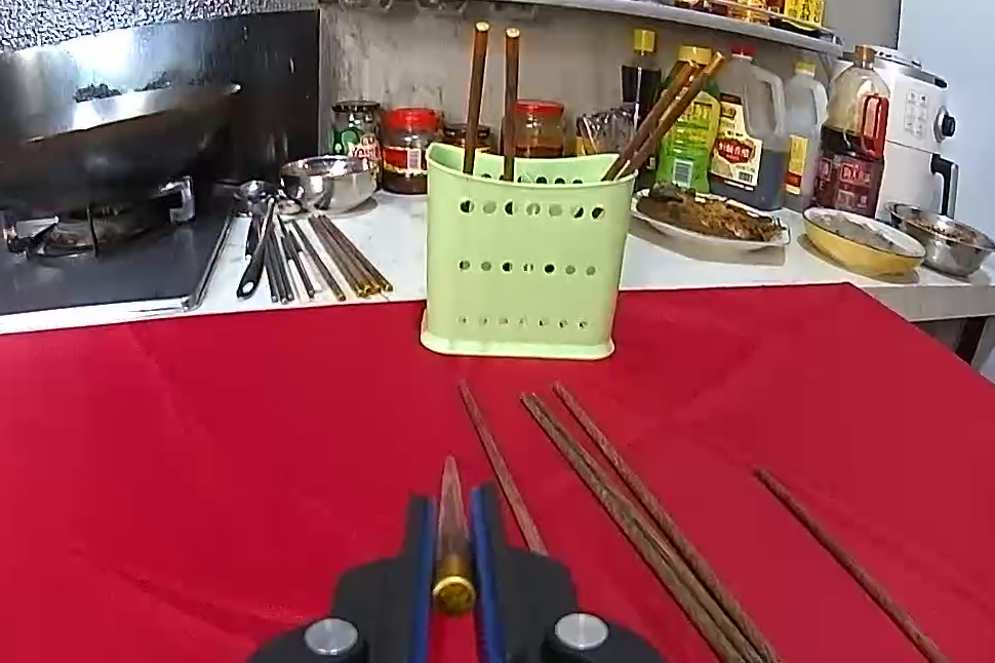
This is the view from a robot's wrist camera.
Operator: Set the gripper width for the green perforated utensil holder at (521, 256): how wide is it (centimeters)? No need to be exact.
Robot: 13 centimeters
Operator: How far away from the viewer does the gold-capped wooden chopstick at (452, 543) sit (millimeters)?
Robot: 116 millimeters
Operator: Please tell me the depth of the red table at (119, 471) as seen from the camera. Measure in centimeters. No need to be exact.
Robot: 32 centimeters
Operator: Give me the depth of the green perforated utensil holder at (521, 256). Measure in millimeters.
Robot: 416 millimeters
